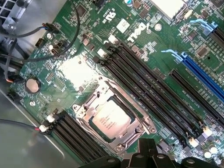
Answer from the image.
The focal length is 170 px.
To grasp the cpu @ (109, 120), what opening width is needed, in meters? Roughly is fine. Around 0.04m.
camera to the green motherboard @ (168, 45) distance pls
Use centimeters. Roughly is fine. Around 20cm.
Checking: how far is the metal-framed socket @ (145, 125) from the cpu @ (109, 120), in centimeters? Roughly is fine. Around 5cm.
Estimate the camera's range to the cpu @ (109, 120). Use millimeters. Around 223mm.
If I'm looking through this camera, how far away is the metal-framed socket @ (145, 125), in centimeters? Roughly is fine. Around 22cm.
